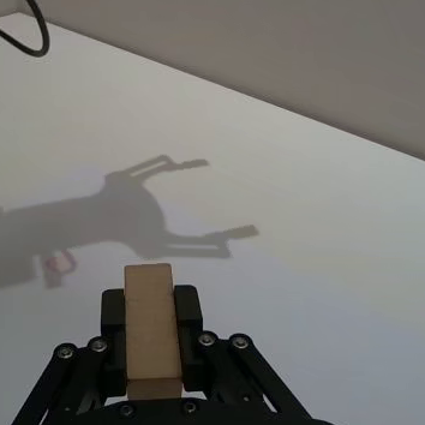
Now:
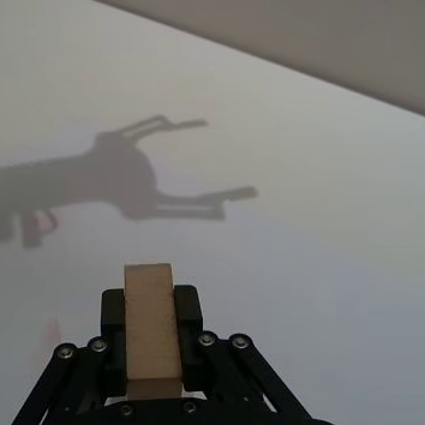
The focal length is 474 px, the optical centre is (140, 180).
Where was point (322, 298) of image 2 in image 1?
[323, 331]
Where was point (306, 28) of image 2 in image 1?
[297, 71]
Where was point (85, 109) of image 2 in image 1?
[93, 150]
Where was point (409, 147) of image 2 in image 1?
[396, 184]
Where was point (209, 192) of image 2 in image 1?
[214, 231]
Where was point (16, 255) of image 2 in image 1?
[38, 294]
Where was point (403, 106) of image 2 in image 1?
[389, 144]
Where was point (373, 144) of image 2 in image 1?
[363, 182]
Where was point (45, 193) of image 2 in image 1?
[61, 234]
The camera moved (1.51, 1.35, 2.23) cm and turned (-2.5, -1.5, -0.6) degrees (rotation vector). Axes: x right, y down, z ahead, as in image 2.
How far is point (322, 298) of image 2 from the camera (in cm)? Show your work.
In image 1: (323, 331)
Lens distortion: small
With the camera's turn undone = (323, 331) rotated by (2.5, 1.5, 0.6) degrees = (333, 312)
Parallax in y = 312 - 298 = 14 px
Pixels from centre = 312 - 180 = 132 px
Depth = (focal length · move down - pixels from centre · move ahead) / parallax = (474 · 1.35 - 132 · 2.23) / 14 = (639.9 - 294.36) / 14 = 345.54 / 14 = 24.7 cm
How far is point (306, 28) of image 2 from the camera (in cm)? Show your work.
In image 1: (297, 71)
Lens distortion: small
With the camera's turn undone = (297, 71) rotated by (2.5, 1.5, 0.6) degrees = (314, 50)
Parallax in y = 50 - 28 = 22 px
Pixels from centre = 50 - 180 = -130 px
Depth = (focal length · move down - pixels from centre · move ahead) / parallax = (474 · 1.35 - (-130) · 2.23) / 22 = (639.9 - (-289.9)) / 22 = 929.8 / 22 = 42.3 cm
